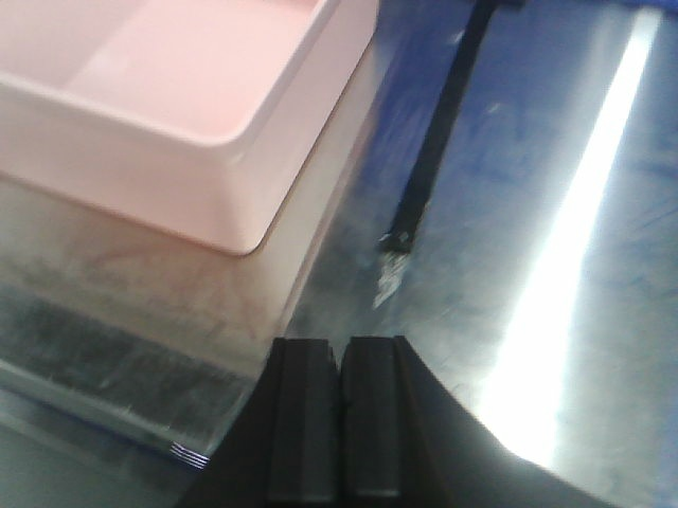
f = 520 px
Of the surface at (588, 458) and the surface at (263, 66), the one with the larger depth is the surface at (263, 66).
The camera sees the surface at (431, 440) at a depth of 0.076 metres.
The surface at (554, 264) and the surface at (152, 155) differ in depth, and the closer of them is the surface at (152, 155).
Between the surface at (493, 491) and the surface at (244, 60), the one lying at greater depth is the surface at (244, 60).
The direct distance between the surface at (588, 458) and the surface at (263, 66) works out to 0.323 metres.
Straight-line distance, the surface at (152, 155) to the surface at (554, 264): 0.228 metres.
The distance of the surface at (493, 491) from the surface at (431, 440) is about 0.013 metres.
